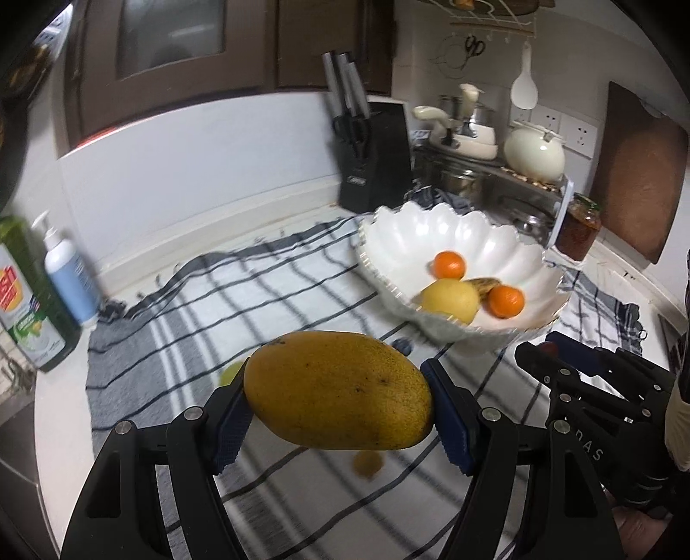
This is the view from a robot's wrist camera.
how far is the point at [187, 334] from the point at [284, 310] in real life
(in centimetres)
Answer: About 12.4 centimetres
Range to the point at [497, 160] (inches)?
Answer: About 20.2 inches
